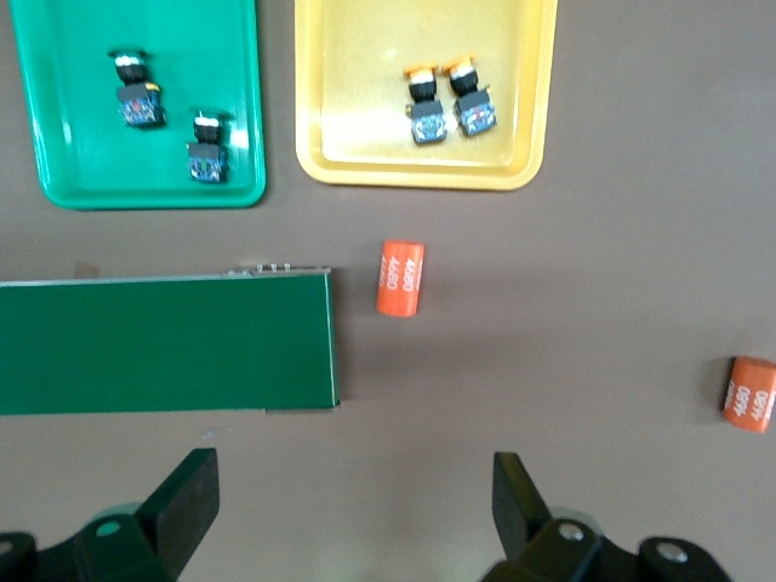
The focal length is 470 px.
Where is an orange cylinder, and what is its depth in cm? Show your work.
Position in the image: (403, 255)
Opposite edges: (395, 316), (404, 241)
Apparent size = sqrt((404 - 395)^2 + (316 - 241)^2) = 76 px
True size ≈ 8.5 cm
Distance = focal length * true size / apparent size = 470 * 8.5 / 76 = 52.6 cm
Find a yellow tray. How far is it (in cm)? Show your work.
Position in the image: (357, 45)
Opposite edges: (296, 95), (547, 95)
Apparent size = 547 - 296 = 251 px
True size ≈ 26.5 cm
Distance = focal length * true size / apparent size = 470 * 26.5 / 251 = 49.6 cm
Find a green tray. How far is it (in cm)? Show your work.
Position in the image: (98, 163)
Opposite edges: (28, 105), (260, 101)
Apparent size = sqrt((260 - 28)^2 + (105 - 101)^2) = 232 px
True size ≈ 25.0 cm
Distance = focal length * true size / apparent size = 470 * 25.0 / 232 = 50.6 cm
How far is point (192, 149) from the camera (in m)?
0.503
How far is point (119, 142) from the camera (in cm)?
53.0
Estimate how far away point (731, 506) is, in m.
0.616
